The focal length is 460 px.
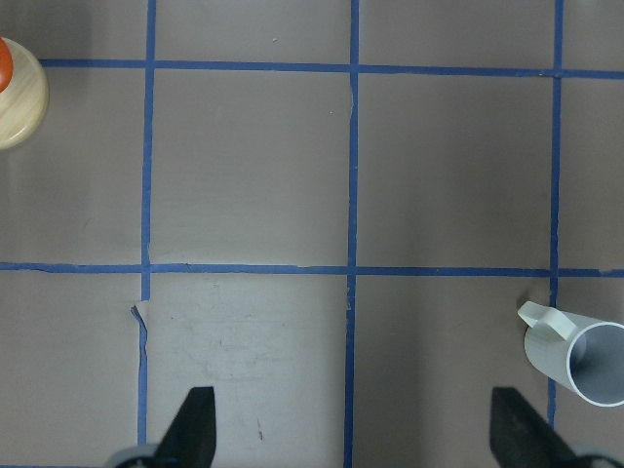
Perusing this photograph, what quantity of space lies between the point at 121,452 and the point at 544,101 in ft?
2.113

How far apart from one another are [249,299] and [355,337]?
132 mm

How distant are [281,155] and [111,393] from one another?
34.0 cm

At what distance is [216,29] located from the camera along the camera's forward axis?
52.2 cm

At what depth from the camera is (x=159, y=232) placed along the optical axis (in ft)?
1.732

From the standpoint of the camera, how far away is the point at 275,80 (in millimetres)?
525

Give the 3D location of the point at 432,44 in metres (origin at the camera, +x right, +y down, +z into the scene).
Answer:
(0.130, -0.220, 0.528)

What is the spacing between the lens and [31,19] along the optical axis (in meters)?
0.516

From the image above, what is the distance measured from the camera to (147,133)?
524 mm

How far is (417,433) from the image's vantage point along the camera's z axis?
0.539 meters

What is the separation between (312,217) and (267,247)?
6.2cm

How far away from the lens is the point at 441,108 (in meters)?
0.531

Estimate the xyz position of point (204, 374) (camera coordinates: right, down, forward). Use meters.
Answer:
(-0.135, 0.164, 0.531)

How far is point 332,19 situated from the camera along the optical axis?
525 millimetres

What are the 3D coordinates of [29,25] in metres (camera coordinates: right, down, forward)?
(-0.331, -0.238, 0.517)

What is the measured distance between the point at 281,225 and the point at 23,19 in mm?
375

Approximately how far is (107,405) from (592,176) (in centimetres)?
62.8

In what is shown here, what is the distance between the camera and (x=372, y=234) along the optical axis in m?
0.534
